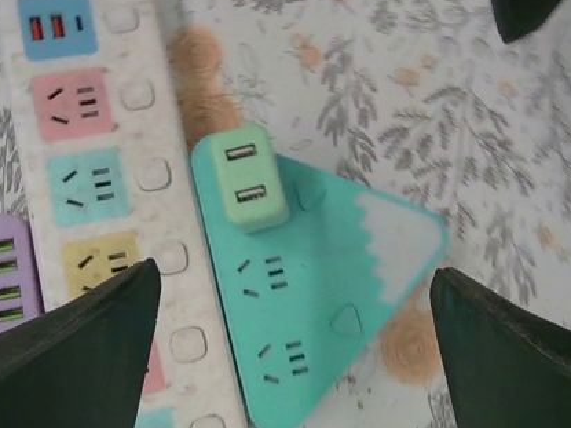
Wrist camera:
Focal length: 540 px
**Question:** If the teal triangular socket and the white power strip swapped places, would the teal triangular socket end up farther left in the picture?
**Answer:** Yes.

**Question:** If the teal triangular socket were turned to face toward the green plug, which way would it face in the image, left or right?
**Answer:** Left.

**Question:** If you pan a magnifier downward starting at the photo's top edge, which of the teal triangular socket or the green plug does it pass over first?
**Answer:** The green plug.

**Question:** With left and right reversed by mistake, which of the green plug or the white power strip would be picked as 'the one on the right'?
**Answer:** The white power strip.

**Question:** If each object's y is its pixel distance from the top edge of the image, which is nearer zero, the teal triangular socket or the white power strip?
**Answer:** The white power strip.

